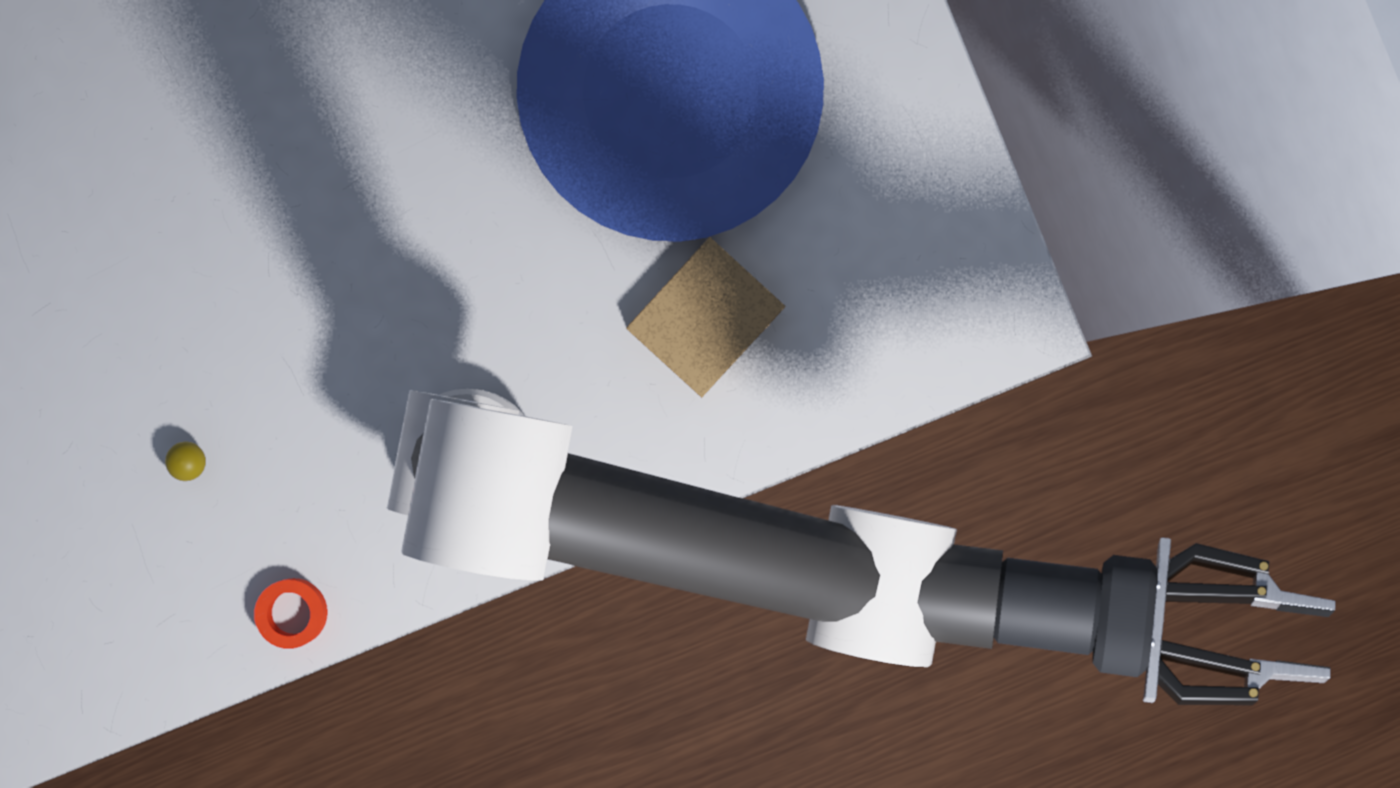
A grasp on the box seen at (705, 317) requires a jaw opening of about 0.3 feet.
The estimated depth of the box seen at (705, 317) from the camera is 4.8 feet.
The roll of tape seen at (269, 623) is approximately 0.2 feet in width.
